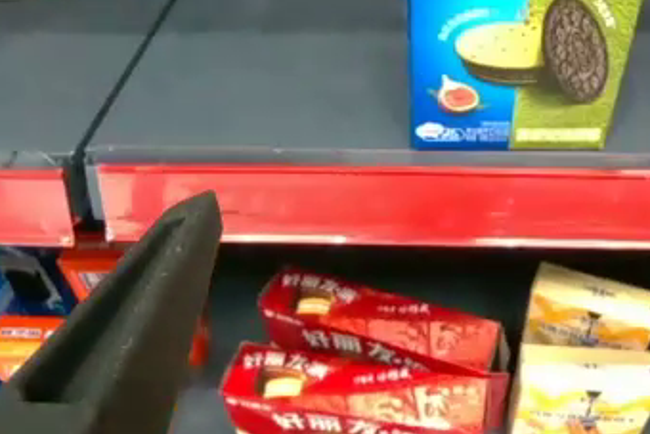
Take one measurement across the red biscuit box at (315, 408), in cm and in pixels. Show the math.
True size ≈ 22.8 cm
Opposite edges: (222, 394), (481, 433)
Size in the image = √((481 - 222)² + (433 - 394)²) = 262 px
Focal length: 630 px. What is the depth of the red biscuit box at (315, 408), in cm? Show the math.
Distance from the camera = focal length × true size / size in the image = 630 × 22.8 / 262 = 54.8 cm
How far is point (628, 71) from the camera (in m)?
0.36
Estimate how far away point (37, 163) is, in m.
0.31
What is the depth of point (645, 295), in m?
0.58
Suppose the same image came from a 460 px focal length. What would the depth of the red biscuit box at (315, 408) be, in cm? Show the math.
Distance from the camera = focal length × true size / size in the image = 460 × 22.8 / 262 = 40.0 cm
